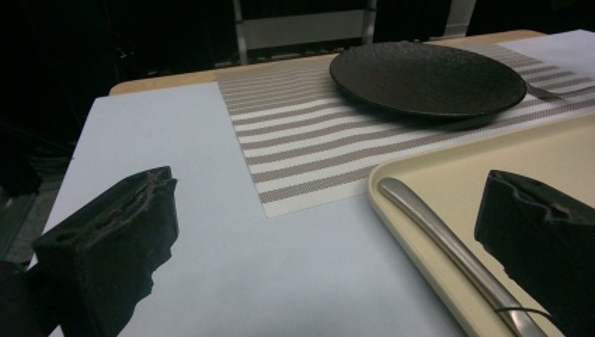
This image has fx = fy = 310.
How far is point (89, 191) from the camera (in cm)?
22.9
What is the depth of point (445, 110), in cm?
29.8
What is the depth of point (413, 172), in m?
0.236
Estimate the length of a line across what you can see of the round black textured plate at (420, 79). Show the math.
Physical size ≈ 20.1 cm
Opposite edges: (330, 67), (525, 92)
Size in pixels = sqrt((525 - 330)^2 + (92 - 67)^2) = 197 px
